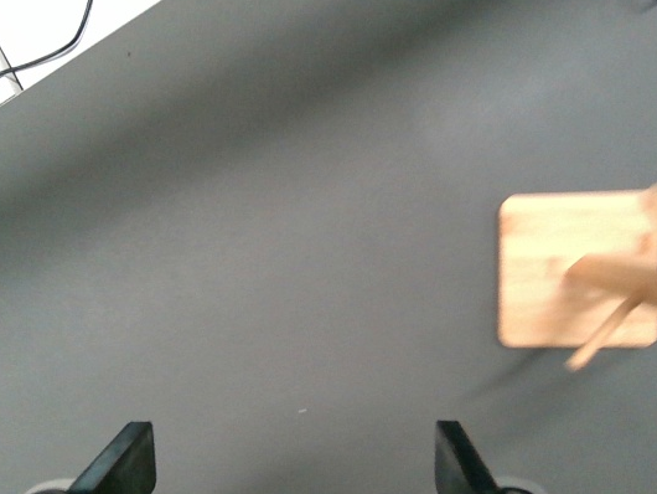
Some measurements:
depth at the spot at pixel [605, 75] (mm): 514
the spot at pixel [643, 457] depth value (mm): 521
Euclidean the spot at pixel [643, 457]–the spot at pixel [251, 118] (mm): 579
